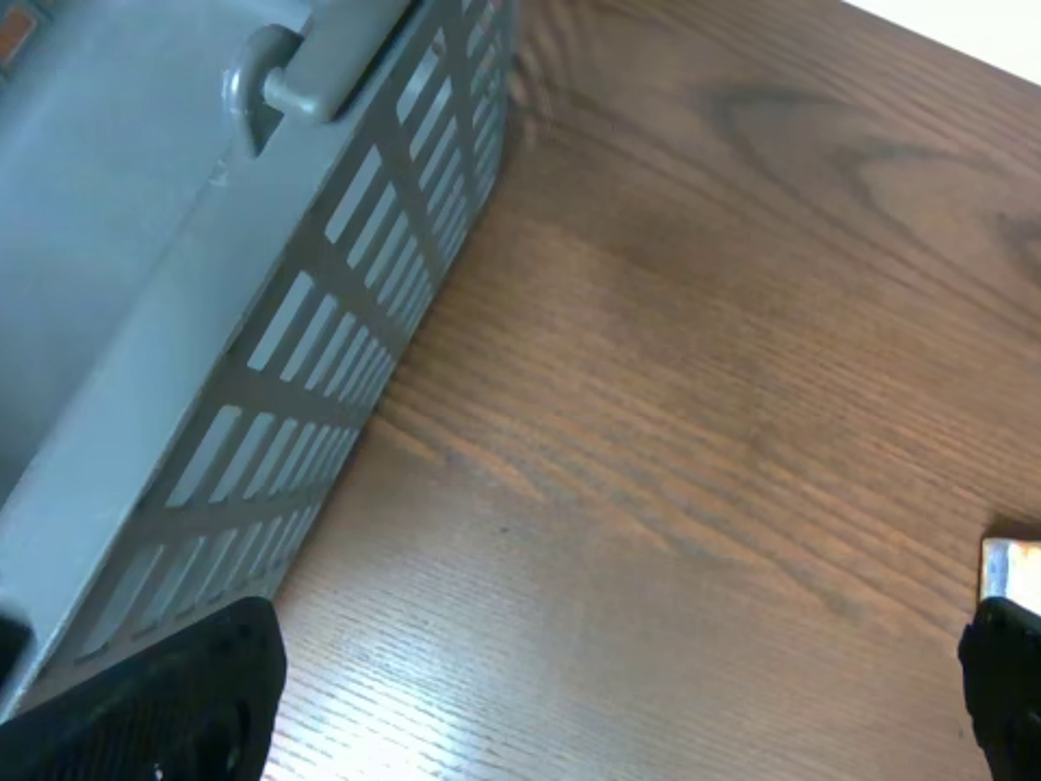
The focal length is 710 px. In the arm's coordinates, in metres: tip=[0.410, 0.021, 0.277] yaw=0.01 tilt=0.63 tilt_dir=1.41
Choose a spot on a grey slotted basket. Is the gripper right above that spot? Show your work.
Grey slotted basket: at (204, 539)
Where the gripper would land: (550, 542)
Gap right in the image ≈ -0.100 m
Gap up in the image ≈ 0.008 m
Image right, in the arm's axes = (cos(yaw), sin(yaw)) = (cos(0.01), sin(0.01)) = (1.000, 0.010)
Image up, in the arm's axes = (-sin(yaw), cos(yaw)) = (-0.010, 1.000)
Move = gap right × image right + gap up × image up = -0.100 × (1.000, 0.010) + 0.008 × (-0.010, 1.000) = (-0.100, 0.007) m
Goal = tip + move = (0.410, 0.021) + (-0.100, 0.007) = (0.310, 0.028) m
Distance to move = √((-0.100)² + 0.007²) = 0.100 m
Lined up (within 0.02 m)? 0.100 ≥ 0.02, so no
